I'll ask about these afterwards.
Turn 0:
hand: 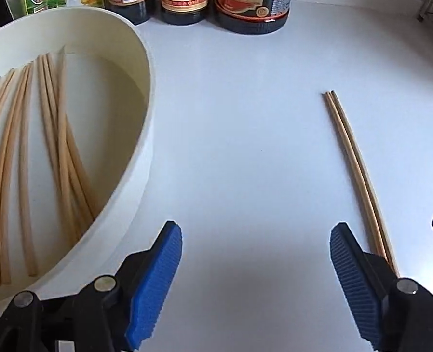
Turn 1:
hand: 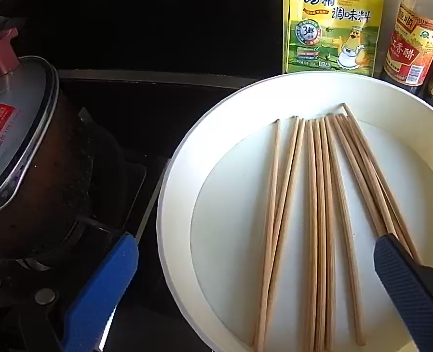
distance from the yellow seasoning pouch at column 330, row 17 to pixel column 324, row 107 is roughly 131 mm
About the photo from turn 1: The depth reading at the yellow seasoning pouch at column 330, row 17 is 318 mm.
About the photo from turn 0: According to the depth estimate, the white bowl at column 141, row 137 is 167 mm from the camera.
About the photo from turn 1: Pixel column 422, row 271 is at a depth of 70 mm.
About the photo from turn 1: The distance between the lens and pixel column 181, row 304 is 178 mm.
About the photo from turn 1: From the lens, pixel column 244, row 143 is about 307 mm away.
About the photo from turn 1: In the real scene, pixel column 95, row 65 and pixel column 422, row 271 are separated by 515 mm, point to point.
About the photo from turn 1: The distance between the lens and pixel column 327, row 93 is 287 mm.
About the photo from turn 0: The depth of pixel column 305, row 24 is 351 mm.
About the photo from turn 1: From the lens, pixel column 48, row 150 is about 198 mm away.
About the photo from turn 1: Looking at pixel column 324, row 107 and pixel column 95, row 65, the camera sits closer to pixel column 324, row 107.
